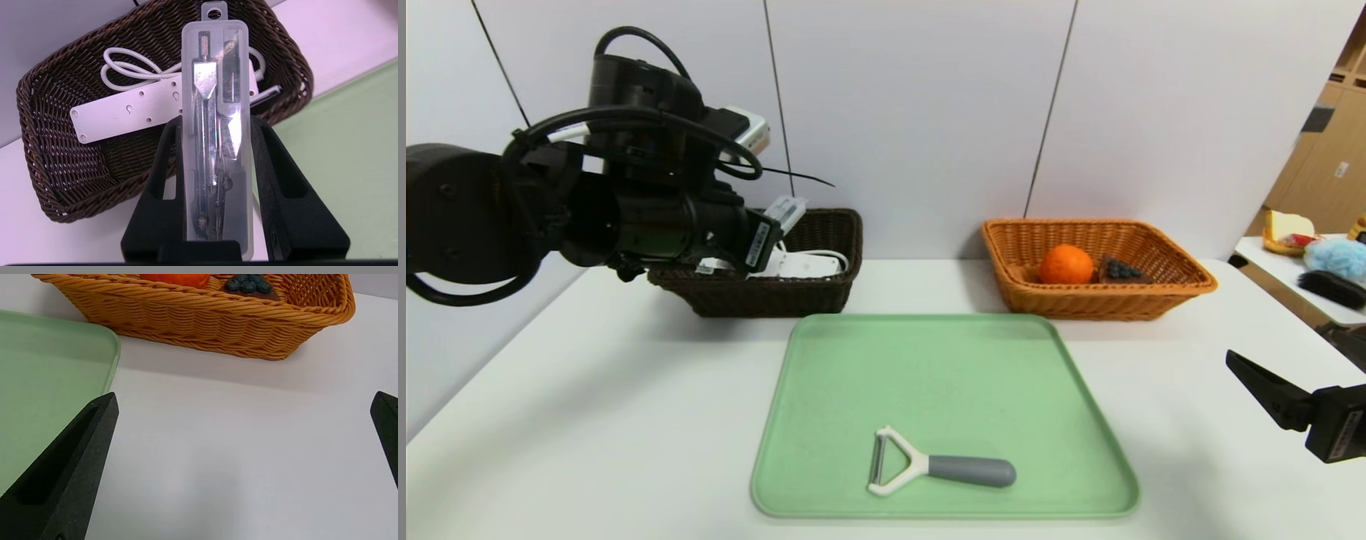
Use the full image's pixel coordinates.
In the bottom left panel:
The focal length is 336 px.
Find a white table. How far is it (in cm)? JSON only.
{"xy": [274, 477], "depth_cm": 28.8}
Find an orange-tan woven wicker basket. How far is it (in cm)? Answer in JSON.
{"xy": [201, 317], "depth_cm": 31.3}
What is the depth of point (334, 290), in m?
0.334
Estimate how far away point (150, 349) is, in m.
0.362
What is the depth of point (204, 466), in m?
0.285
